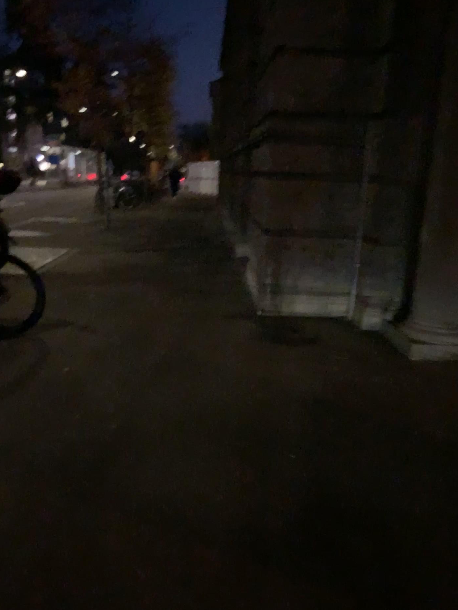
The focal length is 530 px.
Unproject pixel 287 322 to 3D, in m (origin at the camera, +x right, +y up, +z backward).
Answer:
(0.52, -0.16, -4.69)

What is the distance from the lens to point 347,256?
484 cm

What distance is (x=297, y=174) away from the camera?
15.6 feet

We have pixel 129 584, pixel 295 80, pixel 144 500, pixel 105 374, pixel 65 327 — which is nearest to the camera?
pixel 129 584

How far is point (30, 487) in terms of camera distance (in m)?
2.19

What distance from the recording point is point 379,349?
4.07 m

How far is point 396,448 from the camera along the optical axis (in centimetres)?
263

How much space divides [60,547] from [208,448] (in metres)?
0.87

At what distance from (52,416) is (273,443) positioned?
116 centimetres

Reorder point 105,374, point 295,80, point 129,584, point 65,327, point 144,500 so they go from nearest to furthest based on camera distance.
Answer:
point 129,584, point 144,500, point 105,374, point 65,327, point 295,80

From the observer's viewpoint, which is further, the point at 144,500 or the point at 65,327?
the point at 65,327

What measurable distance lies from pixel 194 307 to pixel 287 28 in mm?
2568

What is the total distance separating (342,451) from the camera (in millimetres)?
2590

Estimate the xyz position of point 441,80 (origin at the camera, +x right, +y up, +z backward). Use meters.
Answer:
(1.49, 1.58, -3.70)

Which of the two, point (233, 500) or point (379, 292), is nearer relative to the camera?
point (233, 500)

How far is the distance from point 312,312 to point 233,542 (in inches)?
126

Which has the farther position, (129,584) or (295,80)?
(295,80)

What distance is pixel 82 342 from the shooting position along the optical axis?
12.9ft

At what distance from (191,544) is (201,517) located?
15 cm

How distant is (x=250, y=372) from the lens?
3.55m

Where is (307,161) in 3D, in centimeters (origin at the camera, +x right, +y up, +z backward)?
(70, 128, -472)

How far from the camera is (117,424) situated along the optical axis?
2756 mm

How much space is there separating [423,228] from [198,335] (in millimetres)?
1901
